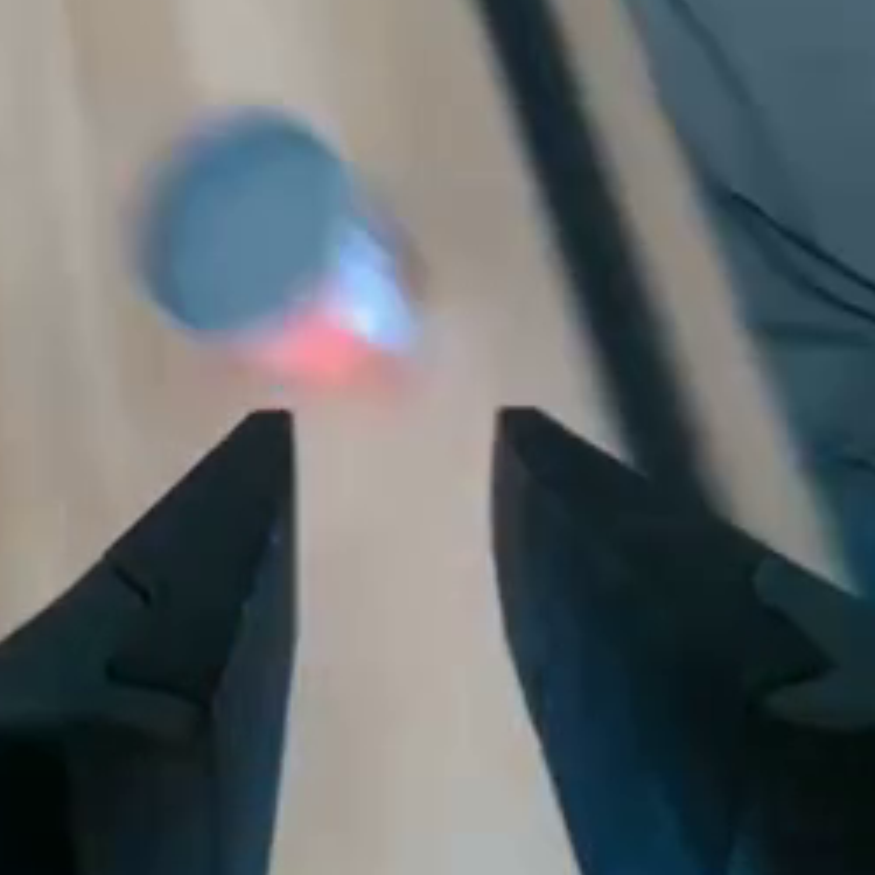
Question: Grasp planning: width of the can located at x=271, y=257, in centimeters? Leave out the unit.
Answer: 5.7

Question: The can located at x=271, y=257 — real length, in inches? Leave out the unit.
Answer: 3.4

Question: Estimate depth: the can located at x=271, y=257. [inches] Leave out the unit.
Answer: 11.7

